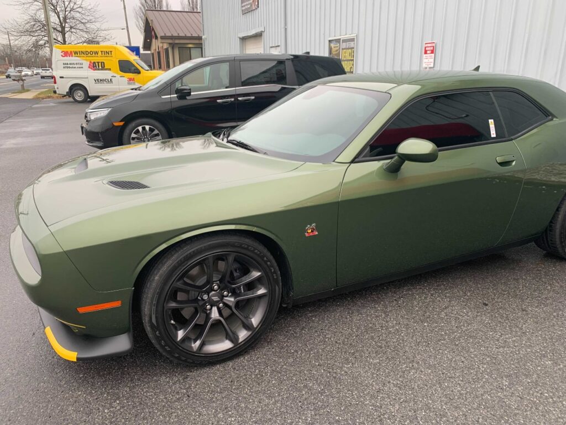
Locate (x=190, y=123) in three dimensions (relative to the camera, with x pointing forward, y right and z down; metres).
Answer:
(6.66, -1.45, -1.39)

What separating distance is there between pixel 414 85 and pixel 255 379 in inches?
78.4

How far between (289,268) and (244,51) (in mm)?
15553

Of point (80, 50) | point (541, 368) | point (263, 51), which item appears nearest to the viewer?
point (541, 368)

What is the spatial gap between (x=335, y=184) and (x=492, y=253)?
1.62 meters

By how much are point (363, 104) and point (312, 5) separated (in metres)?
9.06

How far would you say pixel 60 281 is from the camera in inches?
73.1

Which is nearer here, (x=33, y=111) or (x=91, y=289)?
(x=91, y=289)

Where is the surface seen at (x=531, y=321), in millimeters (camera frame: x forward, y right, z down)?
(2621, 1536, 671)

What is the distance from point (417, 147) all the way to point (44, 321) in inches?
83.5

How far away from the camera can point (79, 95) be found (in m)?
18.5

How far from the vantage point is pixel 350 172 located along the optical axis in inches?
93.7

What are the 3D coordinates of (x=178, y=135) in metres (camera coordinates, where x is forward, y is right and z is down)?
(6.76, -1.67, -1.23)

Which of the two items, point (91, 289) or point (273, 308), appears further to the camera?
point (273, 308)

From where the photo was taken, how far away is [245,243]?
2.14 m

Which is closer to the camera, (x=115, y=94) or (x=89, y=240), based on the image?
(x=89, y=240)

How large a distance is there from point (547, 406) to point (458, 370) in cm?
40

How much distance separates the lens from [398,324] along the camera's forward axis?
2.59 m

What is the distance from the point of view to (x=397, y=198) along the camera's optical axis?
2.48 metres

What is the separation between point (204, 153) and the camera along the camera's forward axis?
9.09 ft

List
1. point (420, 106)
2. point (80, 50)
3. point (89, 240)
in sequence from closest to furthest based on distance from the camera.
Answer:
point (89, 240), point (420, 106), point (80, 50)

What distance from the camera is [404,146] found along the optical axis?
2305 mm

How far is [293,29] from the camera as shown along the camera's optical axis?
11.7m
